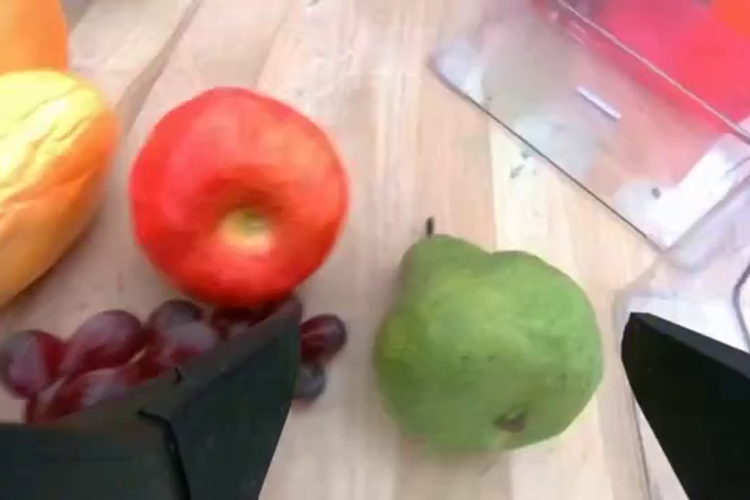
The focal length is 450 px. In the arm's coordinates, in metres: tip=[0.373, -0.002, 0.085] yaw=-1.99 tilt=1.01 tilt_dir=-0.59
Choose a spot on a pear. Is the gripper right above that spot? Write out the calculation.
Pear: pixel (488, 345)
Going straight down, the gripper lands at: (426, 369)
Error right in the image ≈ 0.015 m
Error up in the image ≈ 0.005 m
Image right, in the arm's axes = (cos(yaw), sin(yaw)) = (cos(-1.99), sin(-1.99)) = (-0.407, -0.913)
Image up, in the arm's axes = (-sin(yaw), cos(yaw)) = (0.913, -0.407)
Move = error right × image right + error up × image up = 0.015 × (-0.407, -0.913) + 0.005 × (0.913, -0.407) = (-0.002, -0.016) m
Goal = tip + move = (0.373, -0.002) + (-0.002, -0.016) = (0.371, -0.018) m
Distance to move = √((-0.002)² + (-0.016)²) = 0.016 m
Lined up (within 0.02 m)? 0.016 < 0.02, so yes
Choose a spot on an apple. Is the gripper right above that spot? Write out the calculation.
Apple: pixel (238, 195)
Going straight down, the gripper lands at: (426, 369)
Error right in the image ≈ -0.064 m
Error up in the image ≈ 0.046 m
Image right, in the arm's axes = (cos(yaw), sin(yaw)) = (cos(-1.99), sin(-1.99)) = (-0.407, -0.913)
Image up, in the arm's axes = (-sin(yaw), cos(yaw)) = (0.913, -0.407)
Move = error right × image right + error up × image up = -0.064 × (-0.407, -0.913) + 0.046 × (0.913, -0.407) = (0.068, 0.040) m
Goal = tip + move = (0.373, -0.002) + (0.068, 0.040) = (0.441, 0.038) m
Distance to move = √(0.068² + 0.040²) = 0.079 m
Lined up (within 0.02 m)? 0.079 ≥ 0.02, so no
